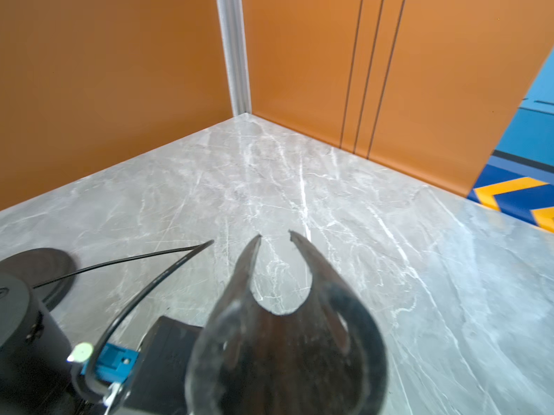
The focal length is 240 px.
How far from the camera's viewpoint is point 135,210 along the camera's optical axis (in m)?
0.404

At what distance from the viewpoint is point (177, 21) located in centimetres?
52.5

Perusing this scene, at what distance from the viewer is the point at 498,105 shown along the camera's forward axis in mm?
338

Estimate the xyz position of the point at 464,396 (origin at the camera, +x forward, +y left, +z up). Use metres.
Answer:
(0.207, -0.170, -0.160)

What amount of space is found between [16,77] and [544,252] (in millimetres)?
837

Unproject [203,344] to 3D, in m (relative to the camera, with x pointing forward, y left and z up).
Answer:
(0.065, 0.019, -0.034)

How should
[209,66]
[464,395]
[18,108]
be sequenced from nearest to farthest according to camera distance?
[464,395]
[18,108]
[209,66]

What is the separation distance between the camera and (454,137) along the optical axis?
0.397m

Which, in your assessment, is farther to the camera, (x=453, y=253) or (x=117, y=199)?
(x=117, y=199)

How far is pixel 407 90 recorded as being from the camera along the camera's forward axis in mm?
412

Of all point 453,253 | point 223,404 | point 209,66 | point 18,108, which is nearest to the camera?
point 223,404

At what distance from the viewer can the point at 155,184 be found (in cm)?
45.7

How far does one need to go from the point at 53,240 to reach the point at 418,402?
0.493 meters

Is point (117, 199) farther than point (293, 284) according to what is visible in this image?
Yes

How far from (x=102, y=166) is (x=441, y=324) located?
0.662 m

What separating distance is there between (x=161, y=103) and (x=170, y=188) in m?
0.247

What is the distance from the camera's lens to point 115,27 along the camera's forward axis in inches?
18.01

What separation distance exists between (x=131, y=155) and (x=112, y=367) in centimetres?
56.8

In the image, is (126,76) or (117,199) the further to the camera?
(126,76)

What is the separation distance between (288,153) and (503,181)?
1.287 feet

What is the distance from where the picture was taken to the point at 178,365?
0.320 ft

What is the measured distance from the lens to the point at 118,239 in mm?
361

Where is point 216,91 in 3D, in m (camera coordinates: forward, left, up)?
(0.661, 0.165, 0.300)
